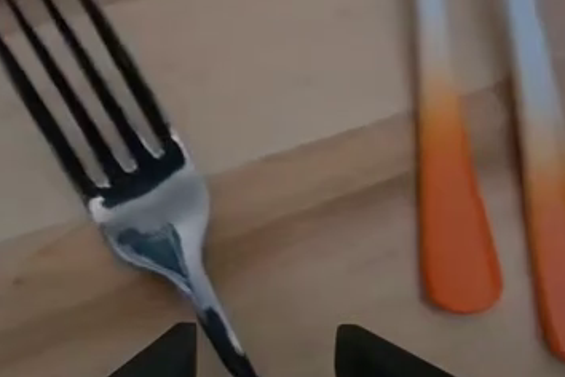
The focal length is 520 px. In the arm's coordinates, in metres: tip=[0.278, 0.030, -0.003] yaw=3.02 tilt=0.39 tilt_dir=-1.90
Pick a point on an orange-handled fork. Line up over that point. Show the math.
Orange-handled fork: at (174, 256)
Spot straight below the gripper: (264, 344)
Error right in the picture ≈ -0.021 m
Error up in the picture ≈ 0.021 m
Picture right, in the arm's axes = (cos(yaw), sin(yaw)) = (cos(3.02), sin(3.02)) = (-0.993, 0.121)
Picture up, in the arm's axes = (-sin(yaw), cos(yaw)) = (-0.121, -0.993)
Move = error right × picture right + error up × picture up = -0.021 × (-0.993, 0.121) + 0.021 × (-0.121, -0.993) = (0.018, -0.023) m
Goal = tip + move = (0.278, 0.030) + (0.018, -0.023) = (0.296, 0.007) m
Distance to move = √(0.018² + (-0.023)²) = 0.029 m
Lined up before the move (within 0.02 m)? 0.029 ≥ 0.02, so no
